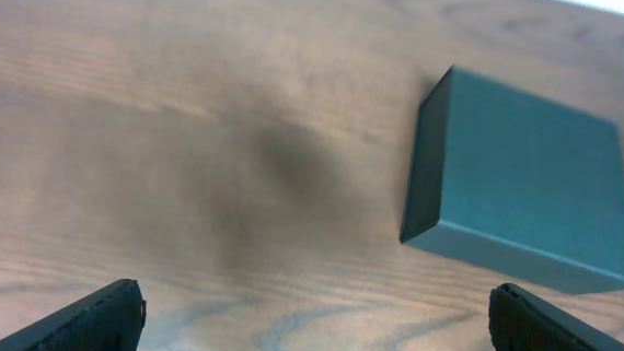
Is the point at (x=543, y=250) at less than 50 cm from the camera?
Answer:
Yes
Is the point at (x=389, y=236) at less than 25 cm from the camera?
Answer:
No
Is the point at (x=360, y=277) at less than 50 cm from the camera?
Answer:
Yes
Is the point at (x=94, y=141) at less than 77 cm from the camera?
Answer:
Yes
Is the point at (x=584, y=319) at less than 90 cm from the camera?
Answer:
Yes
